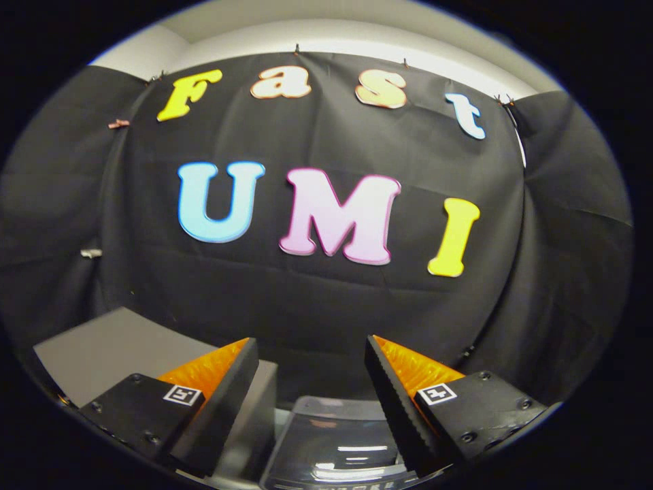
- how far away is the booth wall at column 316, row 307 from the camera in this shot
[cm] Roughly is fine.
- It's about 59 cm away.
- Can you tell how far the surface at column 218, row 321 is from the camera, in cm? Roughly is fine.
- Close to 60 cm.
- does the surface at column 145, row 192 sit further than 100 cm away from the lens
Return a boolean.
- false
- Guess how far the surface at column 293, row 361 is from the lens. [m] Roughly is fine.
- Around 0.61 m.
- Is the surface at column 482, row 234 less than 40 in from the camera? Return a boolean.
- true
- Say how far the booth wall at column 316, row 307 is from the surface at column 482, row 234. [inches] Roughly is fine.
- My estimate is 23 in.
